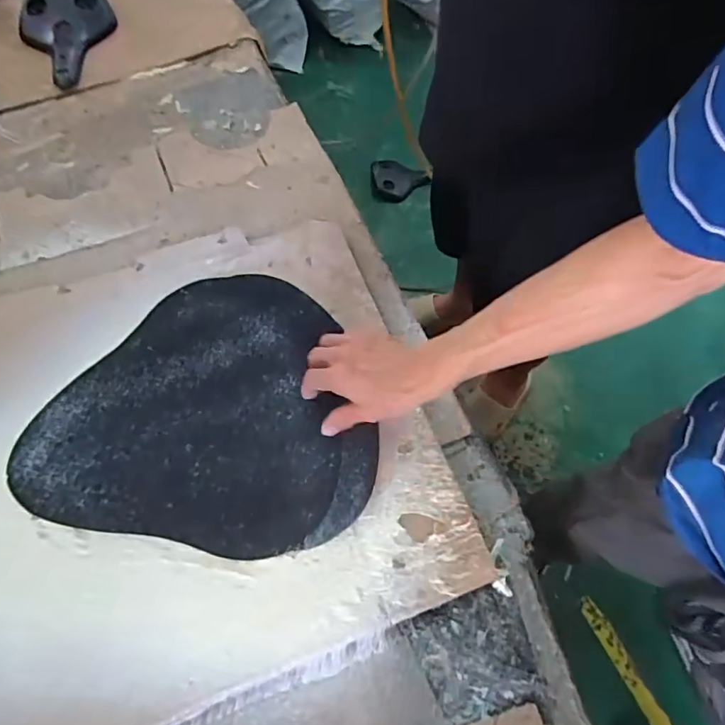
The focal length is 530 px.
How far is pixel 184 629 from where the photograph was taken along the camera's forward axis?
50.9 centimetres

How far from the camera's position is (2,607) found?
20.24 inches

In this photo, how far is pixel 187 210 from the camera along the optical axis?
75.6 cm

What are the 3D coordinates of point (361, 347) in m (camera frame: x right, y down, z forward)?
(-0.002, -0.015, 0.542)

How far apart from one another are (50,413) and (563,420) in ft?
3.867

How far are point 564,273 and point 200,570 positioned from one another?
17.36 inches

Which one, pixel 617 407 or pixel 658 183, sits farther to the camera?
pixel 617 407

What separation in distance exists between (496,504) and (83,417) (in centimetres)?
48.1

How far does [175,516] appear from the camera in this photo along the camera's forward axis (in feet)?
1.820

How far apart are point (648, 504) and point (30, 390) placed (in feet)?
2.200

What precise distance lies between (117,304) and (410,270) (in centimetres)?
110.2

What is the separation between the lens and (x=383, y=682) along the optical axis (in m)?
0.504

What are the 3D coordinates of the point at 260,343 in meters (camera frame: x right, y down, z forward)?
(-0.125, -0.023, 0.648)

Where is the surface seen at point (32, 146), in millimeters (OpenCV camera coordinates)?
(-565, -371, 899)

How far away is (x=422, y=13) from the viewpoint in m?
2.246

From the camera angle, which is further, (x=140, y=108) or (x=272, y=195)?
(x=140, y=108)

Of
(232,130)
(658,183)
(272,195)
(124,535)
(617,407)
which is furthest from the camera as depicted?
(617,407)

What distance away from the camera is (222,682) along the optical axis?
486mm

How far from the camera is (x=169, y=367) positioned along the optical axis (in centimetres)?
62.7

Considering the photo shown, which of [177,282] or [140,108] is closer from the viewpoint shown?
[177,282]

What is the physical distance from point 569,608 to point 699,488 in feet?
3.059

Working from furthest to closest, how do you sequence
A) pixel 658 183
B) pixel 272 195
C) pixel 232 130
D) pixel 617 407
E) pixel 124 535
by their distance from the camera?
pixel 617 407 → pixel 232 130 → pixel 272 195 → pixel 124 535 → pixel 658 183

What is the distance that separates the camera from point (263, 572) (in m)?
0.532
